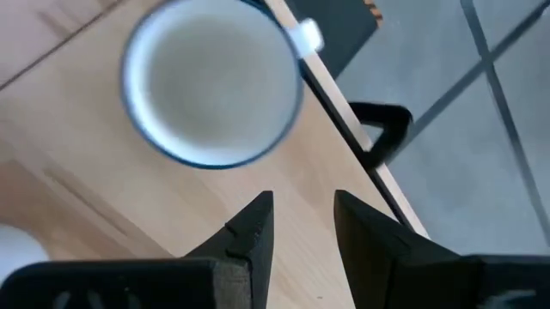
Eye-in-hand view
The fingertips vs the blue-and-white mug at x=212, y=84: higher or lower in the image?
Lower
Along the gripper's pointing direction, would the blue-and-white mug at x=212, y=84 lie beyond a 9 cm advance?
No
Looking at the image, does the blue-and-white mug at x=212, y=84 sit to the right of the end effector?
No
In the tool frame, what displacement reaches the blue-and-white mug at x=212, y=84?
Left by 4.3 cm, then up by 4.1 cm, then forward by 4.0 cm
